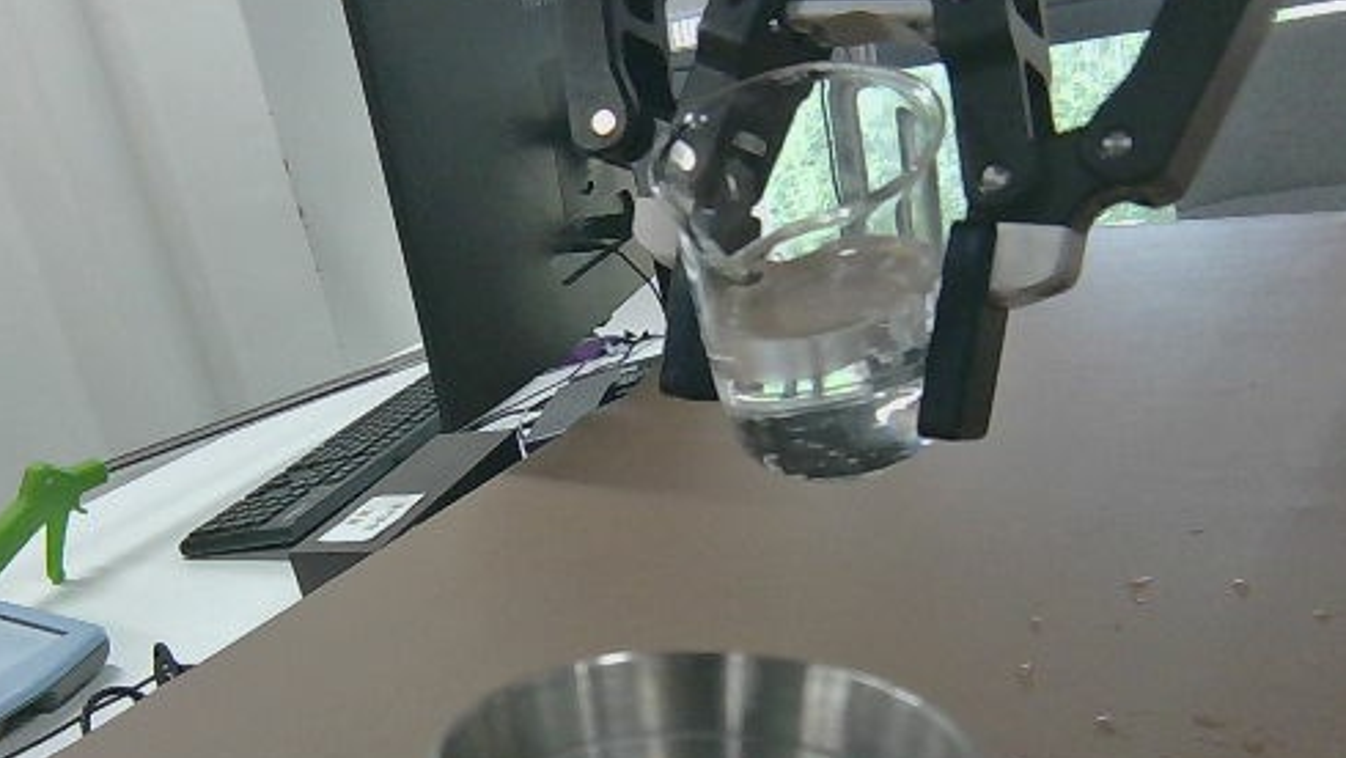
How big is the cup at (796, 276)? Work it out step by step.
True span ≈ 6.8 cm
Opposite edges: (796, 67), (796, 473)
Span in pixels = 473 - 67 = 406 px
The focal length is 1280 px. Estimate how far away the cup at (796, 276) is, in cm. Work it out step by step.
Depth = focal length * true span / span in pixels = 1280 * 6.8 / 406 = 21.4 cm
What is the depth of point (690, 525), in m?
0.737
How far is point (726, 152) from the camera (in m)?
0.210
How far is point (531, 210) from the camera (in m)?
0.988
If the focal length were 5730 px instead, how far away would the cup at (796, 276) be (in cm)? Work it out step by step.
Depth = focal length * true span / span in pixels = 5730 * 6.8 / 406 = 96.0 cm
